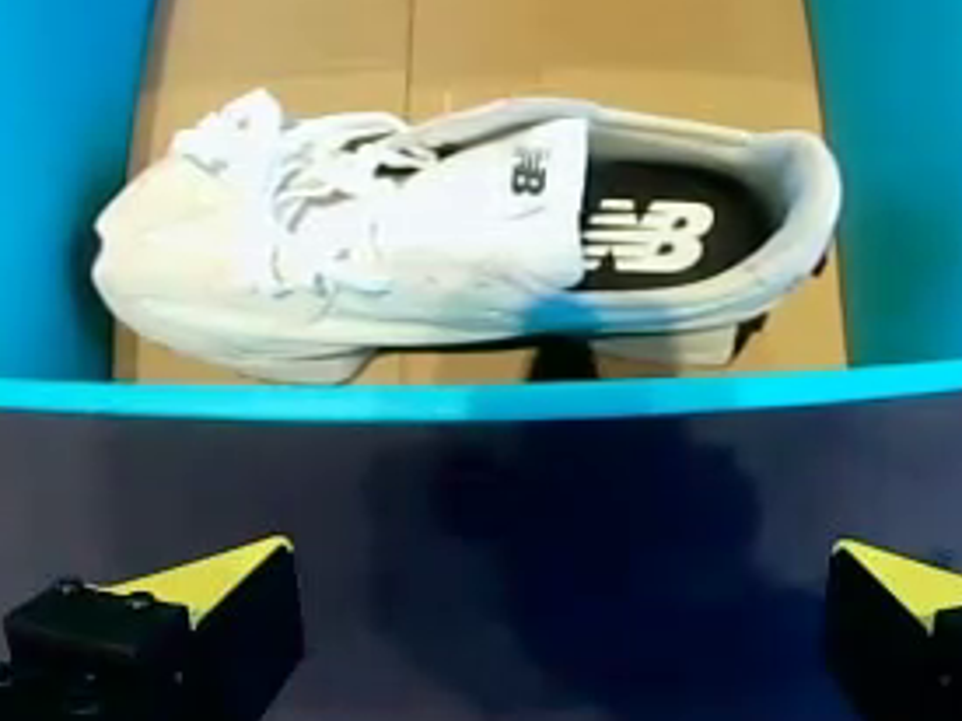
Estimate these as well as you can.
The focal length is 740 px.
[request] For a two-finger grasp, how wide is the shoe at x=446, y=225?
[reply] 7.8cm.
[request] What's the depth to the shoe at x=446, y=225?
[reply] 22.0cm.
